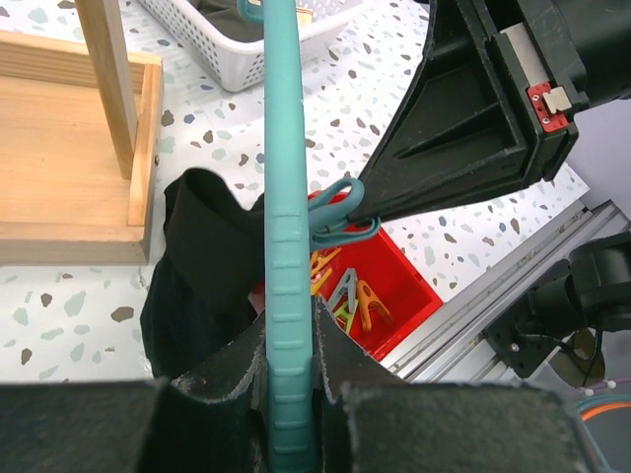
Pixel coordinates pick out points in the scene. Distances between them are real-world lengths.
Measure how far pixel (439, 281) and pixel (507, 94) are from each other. It comes to 34.7 centimeters.
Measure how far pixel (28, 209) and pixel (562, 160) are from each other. It comes to 43.1 centimeters.
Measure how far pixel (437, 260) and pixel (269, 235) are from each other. It comes to 42.5 centimeters.
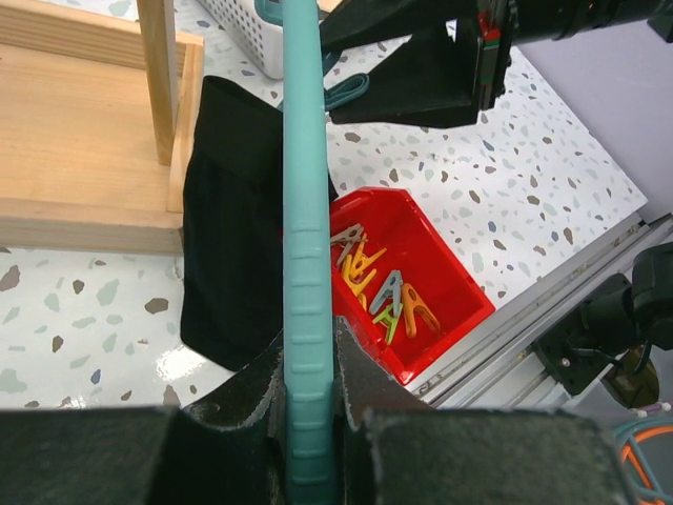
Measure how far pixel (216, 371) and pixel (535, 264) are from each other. It comes to 39.8 centimeters.
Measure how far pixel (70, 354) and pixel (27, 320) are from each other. It comes to 4.4 centimeters.
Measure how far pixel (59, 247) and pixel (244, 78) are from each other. It comes to 28.5 centimeters.
